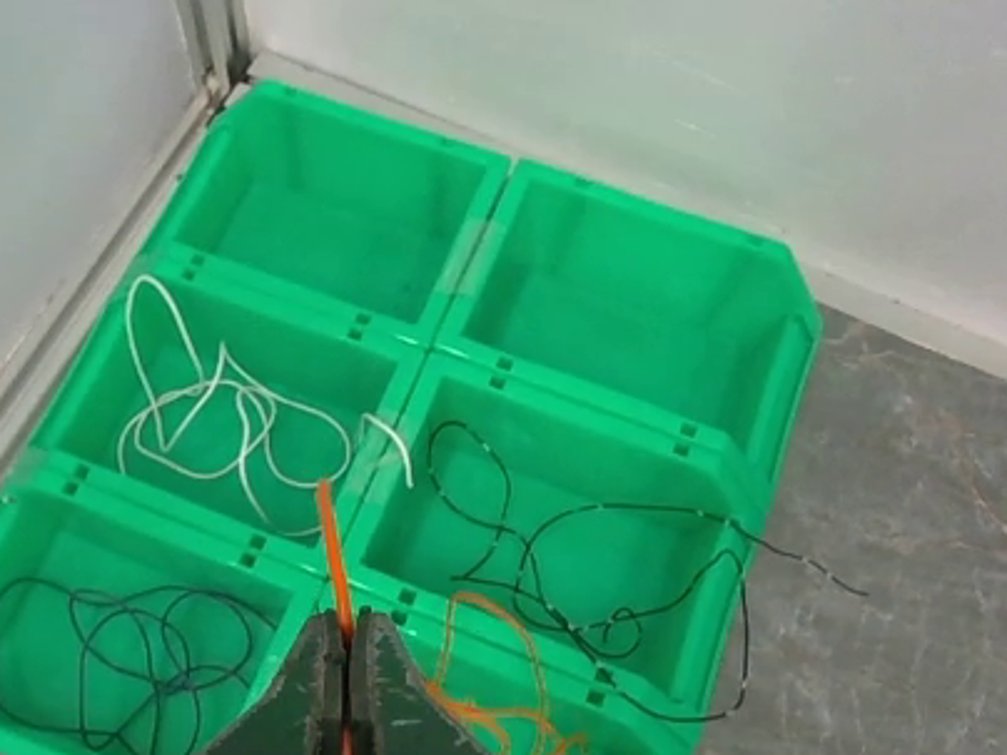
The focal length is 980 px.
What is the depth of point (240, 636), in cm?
49.0
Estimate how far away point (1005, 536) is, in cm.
50.8
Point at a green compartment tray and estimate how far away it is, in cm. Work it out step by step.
Position in the image: (621, 300)
Endpoints: (483, 240), (804, 383)
Span in pixels = √((804 − 483)² + (383 − 240)²) = 351 px
True span ≈ 18.2 cm
Distance from the camera = focal length × true span ÷ span in pixels = 980 × 18.2 ÷ 351 = 50.8 cm
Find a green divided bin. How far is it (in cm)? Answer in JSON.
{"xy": [56, 536], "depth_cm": 51.1}
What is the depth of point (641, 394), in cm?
53.6
